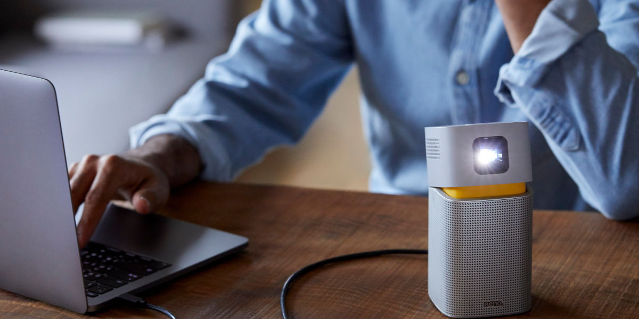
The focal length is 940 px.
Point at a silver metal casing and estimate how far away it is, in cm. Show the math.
Position in the image: (461, 159)
Opposite edges: (427, 156), (529, 151)
Span in pixels = sqrt((529 - 427)^2 + (156 - 151)^2) = 102 px
Physical span: about 7.3 cm
Distance = focal length * physical span / span in pixels = 940 * 7.3 / 102 = 67.3 cm
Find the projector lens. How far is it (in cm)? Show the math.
Position in the image: (490, 155)
Opposite edges: (489, 136), (491, 173)
Span in pixels = sqrt((491 - 489)^2 + (173 - 136)^2) = 37 px
Physical span: about 2.7 cm
Distance = focal length * physical span / span in pixels = 940 * 2.7 / 37 = 68.6 cm
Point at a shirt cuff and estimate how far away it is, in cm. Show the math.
Position in the image: (190, 134)
Opposite edges: (139, 123), (230, 165)
Span in pixels = sqrt((230 - 139)^2 + (165 - 123)^2) = 100 px
Physical span: about 11.2 cm
Distance = focal length * physical span / span in pixels = 940 * 11.2 / 100 = 105.3 cm
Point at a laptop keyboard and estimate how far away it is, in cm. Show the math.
Position in the image: (113, 268)
Opposite edges: (82, 270), (170, 265)
Span in pixels = sqrt((170 - 82)^2 + (270 - 265)^2) = 88 px
Physical span: about 7.4 cm
Distance = focal length * physical span / span in pixels = 940 * 7.4 / 88 = 79.0 cm
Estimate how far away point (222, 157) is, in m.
1.07
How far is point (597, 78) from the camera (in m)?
0.88
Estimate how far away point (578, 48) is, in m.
0.88
